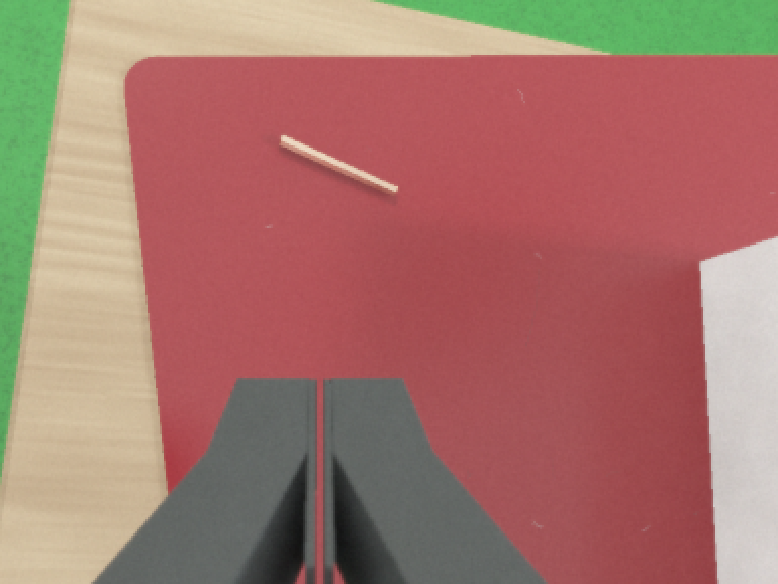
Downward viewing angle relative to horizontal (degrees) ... 67
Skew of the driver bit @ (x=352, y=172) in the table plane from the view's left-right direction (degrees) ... 19
